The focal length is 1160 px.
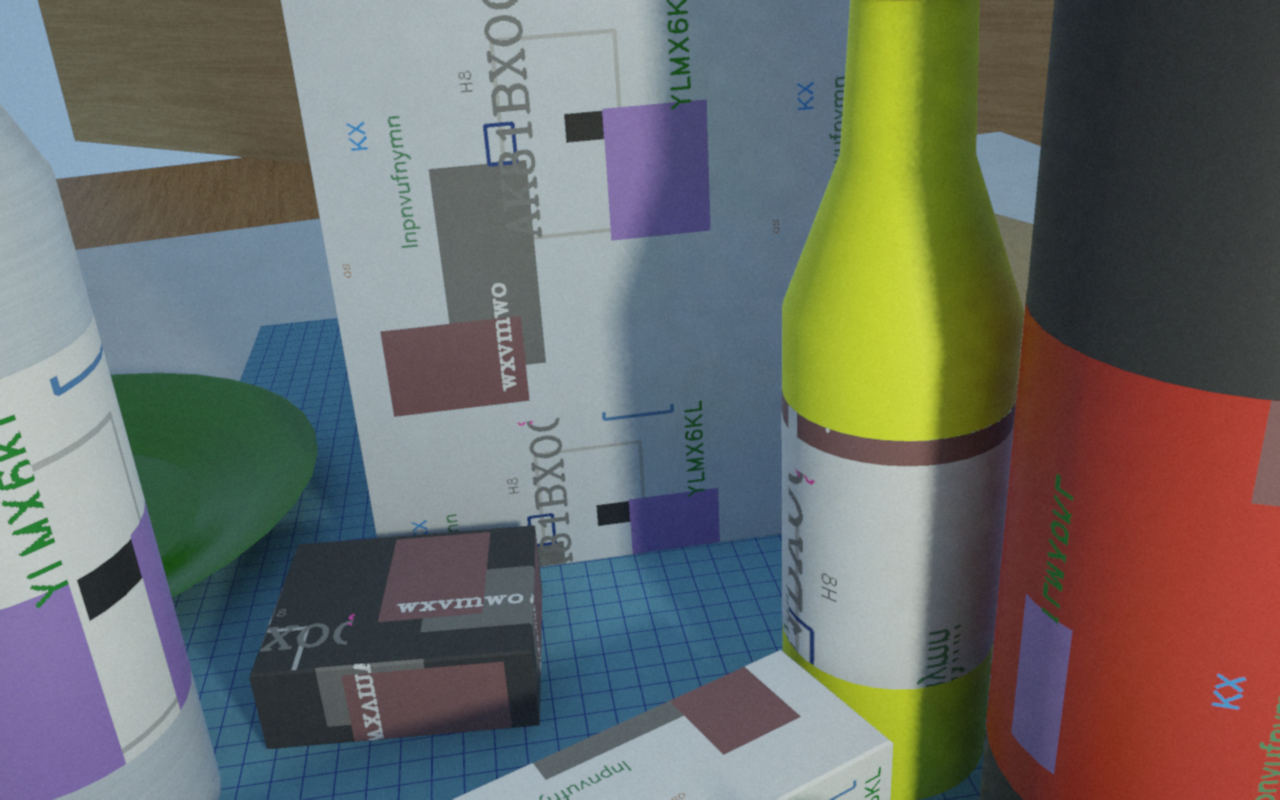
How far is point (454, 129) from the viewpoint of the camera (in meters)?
0.371

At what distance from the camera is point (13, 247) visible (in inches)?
9.92

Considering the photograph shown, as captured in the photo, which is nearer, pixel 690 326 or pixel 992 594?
pixel 992 594

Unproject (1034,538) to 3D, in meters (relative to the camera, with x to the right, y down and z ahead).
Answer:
(0.085, 0.030, 0.250)

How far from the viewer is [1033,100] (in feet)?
10.125

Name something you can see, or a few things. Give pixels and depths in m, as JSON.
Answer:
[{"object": "box", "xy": [403, 639], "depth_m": 0.361}]

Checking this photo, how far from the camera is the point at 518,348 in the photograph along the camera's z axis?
40.6 centimetres

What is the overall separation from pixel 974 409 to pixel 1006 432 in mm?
18

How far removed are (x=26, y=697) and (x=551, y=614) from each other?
181mm

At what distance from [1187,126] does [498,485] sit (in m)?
0.286

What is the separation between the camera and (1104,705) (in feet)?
0.798

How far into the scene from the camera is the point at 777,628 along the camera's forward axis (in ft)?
1.323

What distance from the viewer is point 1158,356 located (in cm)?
20.9

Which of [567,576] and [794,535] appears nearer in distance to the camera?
[794,535]

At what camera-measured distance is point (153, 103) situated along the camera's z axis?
15.559ft

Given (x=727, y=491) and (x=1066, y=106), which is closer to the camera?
(x=1066, y=106)

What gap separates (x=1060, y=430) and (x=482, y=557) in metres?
0.222

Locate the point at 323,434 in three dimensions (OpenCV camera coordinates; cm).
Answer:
(-15.2, 1.7, 56.0)
